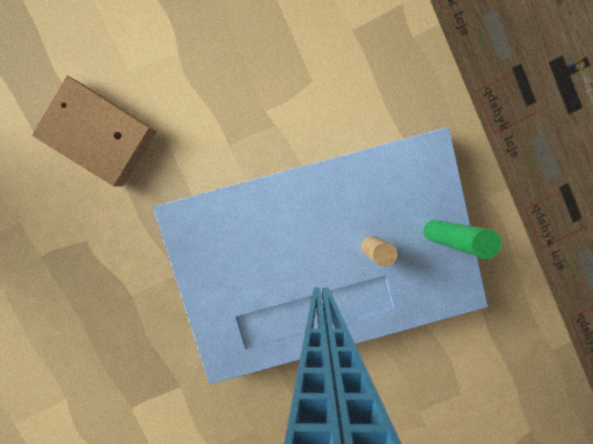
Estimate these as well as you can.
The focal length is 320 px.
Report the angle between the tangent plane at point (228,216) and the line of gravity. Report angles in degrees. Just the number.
90
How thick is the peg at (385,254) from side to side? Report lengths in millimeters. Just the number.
15
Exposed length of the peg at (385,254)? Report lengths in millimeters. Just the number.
31
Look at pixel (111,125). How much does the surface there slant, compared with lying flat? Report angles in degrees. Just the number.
1
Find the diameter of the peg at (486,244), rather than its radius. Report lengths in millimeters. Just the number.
16
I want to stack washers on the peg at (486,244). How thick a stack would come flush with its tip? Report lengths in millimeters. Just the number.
60
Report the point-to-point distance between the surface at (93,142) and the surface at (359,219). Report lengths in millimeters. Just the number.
194
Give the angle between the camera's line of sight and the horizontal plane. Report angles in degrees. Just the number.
84
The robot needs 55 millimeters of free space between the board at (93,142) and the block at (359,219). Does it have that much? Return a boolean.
False
